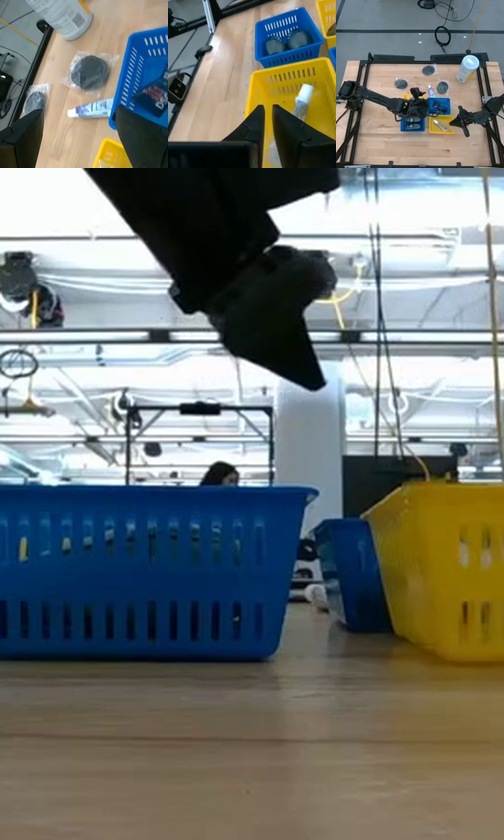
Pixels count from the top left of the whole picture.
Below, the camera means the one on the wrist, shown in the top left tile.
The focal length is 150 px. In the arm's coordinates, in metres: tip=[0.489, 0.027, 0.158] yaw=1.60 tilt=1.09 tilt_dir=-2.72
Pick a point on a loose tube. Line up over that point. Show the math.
Loose tube: pixel (94, 109)
Going straight down, the gripper lands at: (139, 150)
Error right in the image ~ -0.054 m
Error up in the image ~ 0.076 m
Image right, in the arm's axes = (cos(yaw), sin(yaw)) = (cos(1.60), sin(1.60)) = (-0.029, 1.000)
Image up, in the arm's axes = (-sin(yaw), cos(yaw)) = (-1.000, -0.029)
Move = error right * image right + error up * image up = -0.054 * (-0.029, 1.000) + 0.076 * (-1.000, -0.029) = (-0.074, -0.056) m
Goal = tip + move = (0.489, 0.027) + (-0.074, -0.056) = (0.415, -0.029) m
Distance to move = sqrt((-0.074)**2 + (-0.056)**2) = 0.093 m
Lined up to begin with (within 0.02 m)? 0.093 >= 0.02, so no
